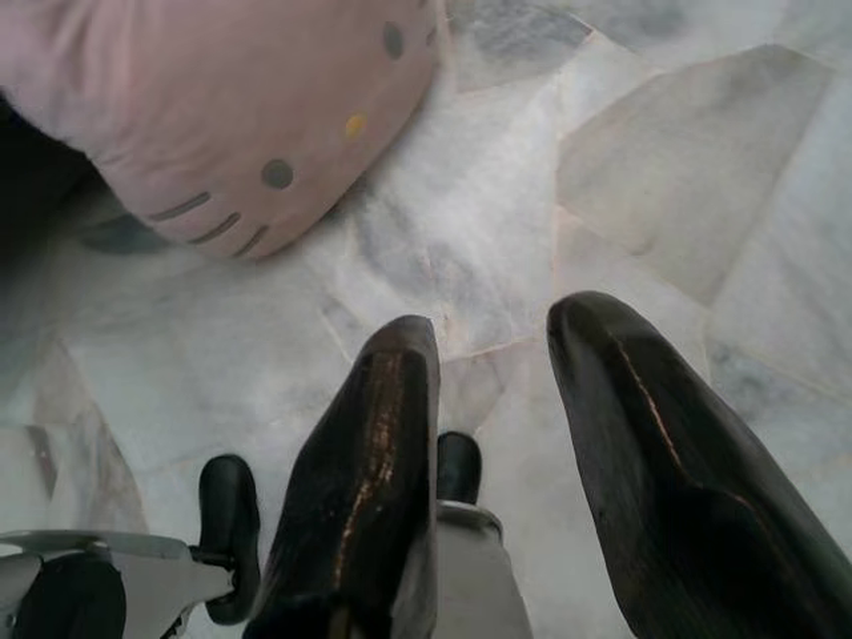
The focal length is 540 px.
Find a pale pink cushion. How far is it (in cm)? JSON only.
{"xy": [229, 116], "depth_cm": 48.5}
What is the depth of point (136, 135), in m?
0.458
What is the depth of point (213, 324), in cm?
70.3
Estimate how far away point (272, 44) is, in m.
0.476
